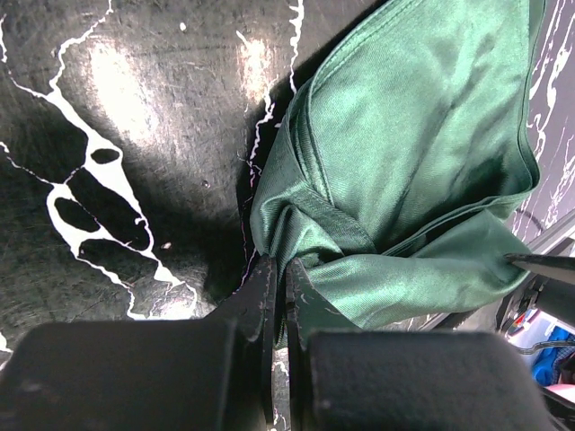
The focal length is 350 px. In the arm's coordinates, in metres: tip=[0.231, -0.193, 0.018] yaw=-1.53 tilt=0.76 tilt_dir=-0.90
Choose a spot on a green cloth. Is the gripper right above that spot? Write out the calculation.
Green cloth: at (400, 166)
Spot straight below the gripper: (269, 253)
Offset right in the picture ≈ 0.085 m
Offset up in the picture ≈ 0.026 m
Picture right, in the arm's axes = (cos(yaw), sin(yaw)) = (cos(-1.53), sin(-1.53)) = (0.041, -0.999)
Picture up, in the arm's axes = (-sin(yaw), cos(yaw)) = (0.999, 0.041)
Move = offset right × picture right + offset up × picture up = 0.085 × (0.041, -0.999) + 0.026 × (0.999, 0.041) = (0.029, -0.084) m
New position = tip + move = (0.231, -0.193) + (0.029, -0.084) = (0.260, -0.277) m
Length of the move = √(0.029² + (-0.084)²) = 0.089 m
Lined up (within 0.02 m)? 0.089 ≥ 0.02, so no
